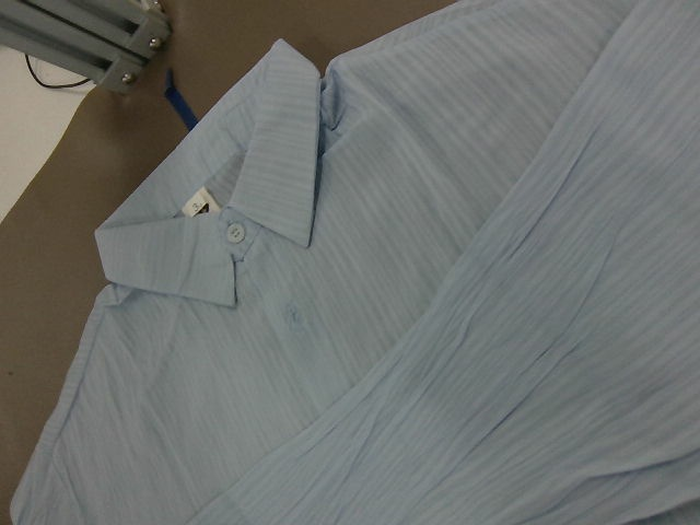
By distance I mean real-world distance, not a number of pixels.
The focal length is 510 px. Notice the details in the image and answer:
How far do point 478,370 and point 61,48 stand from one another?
323mm

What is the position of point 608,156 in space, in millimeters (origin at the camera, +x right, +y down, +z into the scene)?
(118, -48, 231)

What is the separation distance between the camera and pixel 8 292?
44.2cm

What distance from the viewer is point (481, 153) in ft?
0.849

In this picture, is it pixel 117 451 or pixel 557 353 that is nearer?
pixel 557 353

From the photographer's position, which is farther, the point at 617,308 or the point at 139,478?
the point at 139,478

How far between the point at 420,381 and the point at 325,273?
0.082 meters

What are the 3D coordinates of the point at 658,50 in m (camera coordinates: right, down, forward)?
(0.134, -0.092, 0.220)

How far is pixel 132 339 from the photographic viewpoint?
37.0cm

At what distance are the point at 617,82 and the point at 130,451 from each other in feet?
1.257

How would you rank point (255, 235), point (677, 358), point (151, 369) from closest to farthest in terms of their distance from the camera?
point (677, 358) < point (255, 235) < point (151, 369)

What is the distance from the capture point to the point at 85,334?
1.294 ft

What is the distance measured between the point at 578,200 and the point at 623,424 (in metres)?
0.102

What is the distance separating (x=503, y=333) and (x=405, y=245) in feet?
0.226

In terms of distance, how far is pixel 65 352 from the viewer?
1.331 ft

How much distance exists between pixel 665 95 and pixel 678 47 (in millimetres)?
21

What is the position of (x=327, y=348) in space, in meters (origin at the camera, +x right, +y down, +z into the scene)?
(-0.014, 0.051, 0.297)

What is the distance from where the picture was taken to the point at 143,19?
1.099 ft

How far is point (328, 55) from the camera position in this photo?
0.304 m

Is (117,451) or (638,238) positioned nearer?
(638,238)

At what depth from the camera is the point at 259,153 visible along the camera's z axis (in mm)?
322

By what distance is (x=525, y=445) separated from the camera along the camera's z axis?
24.2 cm

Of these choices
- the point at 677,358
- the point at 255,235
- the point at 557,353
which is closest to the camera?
the point at 677,358
